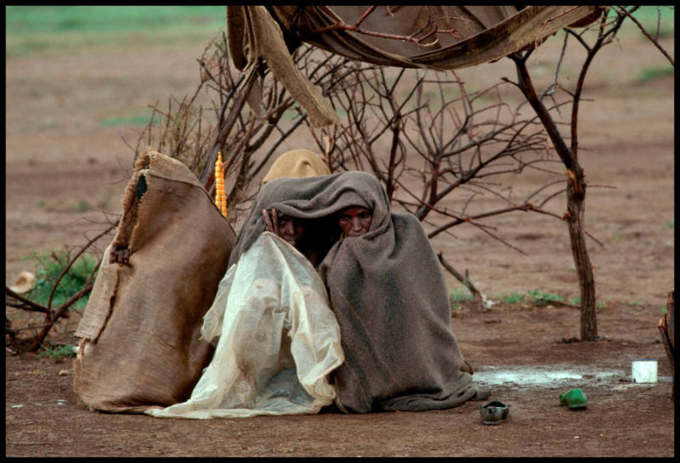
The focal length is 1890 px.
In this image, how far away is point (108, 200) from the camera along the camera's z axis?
26469mm

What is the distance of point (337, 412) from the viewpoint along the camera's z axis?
934 cm

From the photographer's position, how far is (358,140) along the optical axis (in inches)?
532

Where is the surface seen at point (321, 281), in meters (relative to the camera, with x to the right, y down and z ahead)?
(-0.09, 0.25, 9.45)

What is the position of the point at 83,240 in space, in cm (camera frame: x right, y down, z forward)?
(-297, 11, 2192)

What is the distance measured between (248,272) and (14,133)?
1101 inches

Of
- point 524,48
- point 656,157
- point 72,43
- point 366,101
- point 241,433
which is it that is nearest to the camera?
point 241,433

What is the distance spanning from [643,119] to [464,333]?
24307 millimetres

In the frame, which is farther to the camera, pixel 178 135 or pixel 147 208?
pixel 178 135

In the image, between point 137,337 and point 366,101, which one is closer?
point 137,337

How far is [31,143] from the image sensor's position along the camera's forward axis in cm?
3525

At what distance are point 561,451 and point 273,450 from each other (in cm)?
119

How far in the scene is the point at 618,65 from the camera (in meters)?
47.7

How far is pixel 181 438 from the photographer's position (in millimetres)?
8195

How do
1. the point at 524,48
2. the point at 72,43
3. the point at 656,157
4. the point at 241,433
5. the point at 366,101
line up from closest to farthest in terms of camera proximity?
the point at 241,433 → the point at 524,48 → the point at 366,101 → the point at 656,157 → the point at 72,43

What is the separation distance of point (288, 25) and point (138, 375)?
2.21 m

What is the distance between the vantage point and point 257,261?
9.32 metres

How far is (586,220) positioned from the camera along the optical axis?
78.0 feet

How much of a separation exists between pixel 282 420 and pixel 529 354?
154 inches

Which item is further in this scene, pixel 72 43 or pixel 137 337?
pixel 72 43

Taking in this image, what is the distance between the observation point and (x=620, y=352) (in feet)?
40.3

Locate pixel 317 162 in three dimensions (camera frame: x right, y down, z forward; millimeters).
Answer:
(-137, -420, 11531)

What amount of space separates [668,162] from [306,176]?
20.4 meters
